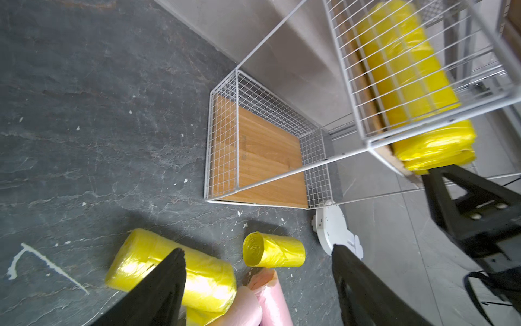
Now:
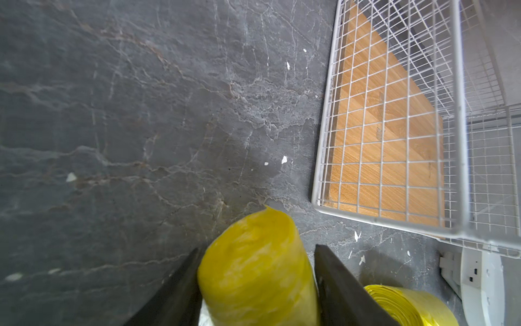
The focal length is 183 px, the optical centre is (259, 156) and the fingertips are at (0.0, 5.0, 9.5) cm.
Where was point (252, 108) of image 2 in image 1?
[163, 160]
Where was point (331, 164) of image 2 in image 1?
[211, 177]
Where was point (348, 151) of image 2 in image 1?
[219, 169]
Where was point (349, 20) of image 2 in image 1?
[216, 104]
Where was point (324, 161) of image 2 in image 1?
[209, 177]
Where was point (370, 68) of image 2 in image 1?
[231, 124]
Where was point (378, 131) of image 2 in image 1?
[236, 155]
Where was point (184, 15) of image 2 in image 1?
[123, 128]
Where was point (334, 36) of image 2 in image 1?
[209, 113]
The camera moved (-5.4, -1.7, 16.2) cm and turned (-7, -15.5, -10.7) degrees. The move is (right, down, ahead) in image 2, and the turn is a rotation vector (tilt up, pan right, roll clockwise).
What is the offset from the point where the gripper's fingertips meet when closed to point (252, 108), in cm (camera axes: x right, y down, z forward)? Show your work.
In image 1: (163, 160)
Lens distortion: small
Corrected for the turn = (163, 160) rotated by (7, 15.5, 10.7) degrees = (222, 126)
Shift in x = 222 − 252 = -30 px
Pixels from centre = 222 − 259 = -37 px
Depth = (focal length × move right − pixels from centre × move ahead) / shift = (183 × (-5.4) − (-37) × 16.2) / (-30) = (-988.2 − (-599.4)) / (-30) = -388.8 / (-30) = 13.0 cm
Right of the camera ≈ -0.5 cm
Down from the camera ≈ -3.2 cm
From the fingertips = (right, down, depth) − fingertips = (-0.5, -3.2, 13.0) − (0.0, 5.0, 9.5) = (-0.5, -8.2, 3.5) cm
Between the fingers? no
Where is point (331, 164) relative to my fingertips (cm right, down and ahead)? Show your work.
In image 1: (211, 177)
Lens distortion: small
Corrected for the turn = (211, 177) rotated by (7, 15.5, 10.7) degrees = (261, 150)
Shift in x = 261 − 331 = -70 px
Pixels from centre = 261 − 259 = 2 px
Depth = (focal length × move right − pixels from centre × move ahead) / shift = (183 × (-5.4) − 2 × 16.2) / (-70) = (-988.2 − 32.4) / (-70) = -1020.6 / (-70) = 14.6 cm
Right of the camera = (x − centre x) × depth / focal length = (331 − 259) × 14.6 / 183 = 5.7 cm
Down from the camera = (y − centre y) × depth / focal length = (164 − 156) × 14.6 / 183 = 0.6 cm
From the fingertips = (right, down, depth) − fingertips = (5.7, 0.6, 14.6) − (0.0, 5.0, 9.5) = (5.7, -4.4, 5.1) cm
Between the fingers? no
